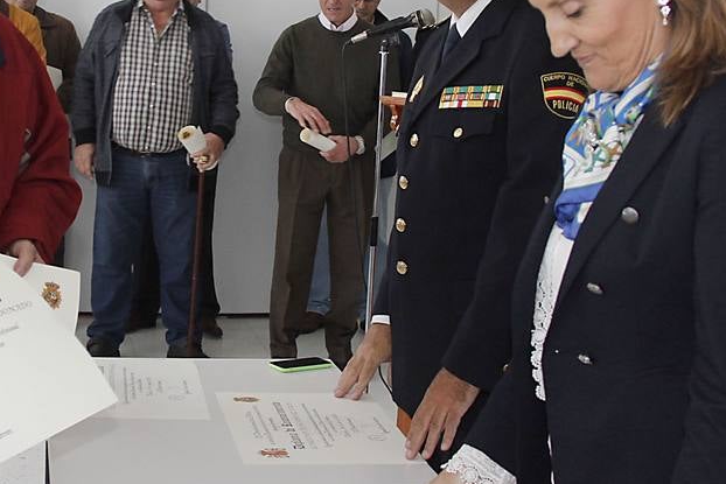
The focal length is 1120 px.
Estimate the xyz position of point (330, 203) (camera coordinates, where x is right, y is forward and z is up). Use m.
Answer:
(-0.16, 5.37, 0.19)

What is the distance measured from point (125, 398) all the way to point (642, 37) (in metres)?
1.12

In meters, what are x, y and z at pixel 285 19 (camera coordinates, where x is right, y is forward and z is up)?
(-0.42, 5.96, 1.20)

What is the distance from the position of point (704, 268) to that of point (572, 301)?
20 cm

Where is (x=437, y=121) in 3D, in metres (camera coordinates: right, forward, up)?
(0.13, 2.00, 0.21)

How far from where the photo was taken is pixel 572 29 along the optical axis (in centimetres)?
136

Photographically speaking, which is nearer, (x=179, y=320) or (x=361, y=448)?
(x=361, y=448)

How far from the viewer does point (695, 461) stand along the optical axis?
1253mm

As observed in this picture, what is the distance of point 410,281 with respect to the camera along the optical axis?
6.73ft

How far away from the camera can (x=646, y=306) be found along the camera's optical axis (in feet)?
4.33

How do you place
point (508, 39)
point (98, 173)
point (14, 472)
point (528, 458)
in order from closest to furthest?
point (528, 458)
point (508, 39)
point (14, 472)
point (98, 173)

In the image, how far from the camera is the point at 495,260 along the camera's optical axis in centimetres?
182

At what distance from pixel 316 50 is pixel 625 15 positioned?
414 centimetres

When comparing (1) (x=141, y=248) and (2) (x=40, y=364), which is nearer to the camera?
(2) (x=40, y=364)

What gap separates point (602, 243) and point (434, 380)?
56 cm

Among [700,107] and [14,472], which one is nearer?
[700,107]

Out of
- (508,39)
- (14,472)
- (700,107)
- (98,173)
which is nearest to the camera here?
(700,107)

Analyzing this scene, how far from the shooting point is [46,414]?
4.35 feet

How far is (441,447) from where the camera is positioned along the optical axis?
6.05 ft

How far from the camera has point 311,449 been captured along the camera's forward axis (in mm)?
1805

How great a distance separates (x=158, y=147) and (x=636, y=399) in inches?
160

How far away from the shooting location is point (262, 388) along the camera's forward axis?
2100 millimetres

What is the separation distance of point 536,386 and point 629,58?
464mm
